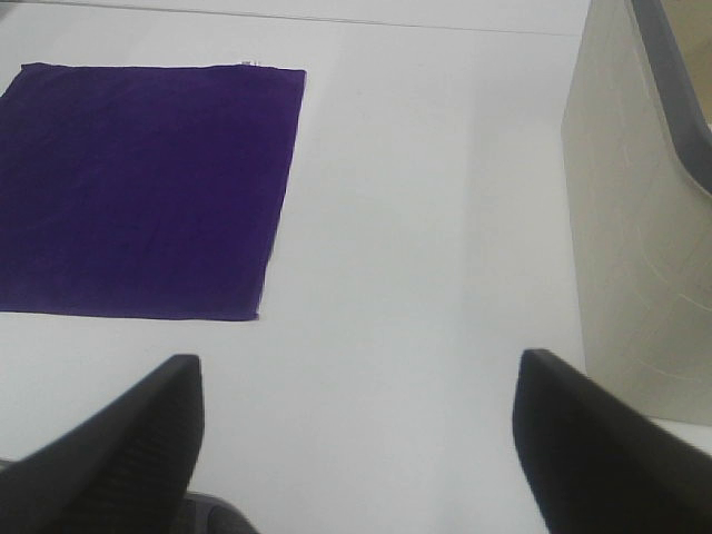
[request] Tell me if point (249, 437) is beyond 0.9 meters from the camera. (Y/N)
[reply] N
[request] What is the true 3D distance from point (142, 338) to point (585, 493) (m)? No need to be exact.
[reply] 0.37 meters
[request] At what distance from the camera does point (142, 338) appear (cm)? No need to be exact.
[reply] 41 centimeters
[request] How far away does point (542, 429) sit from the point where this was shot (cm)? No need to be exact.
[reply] 11 centimeters
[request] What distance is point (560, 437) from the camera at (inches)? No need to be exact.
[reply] 4 inches
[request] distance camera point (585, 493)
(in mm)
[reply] 90 millimeters
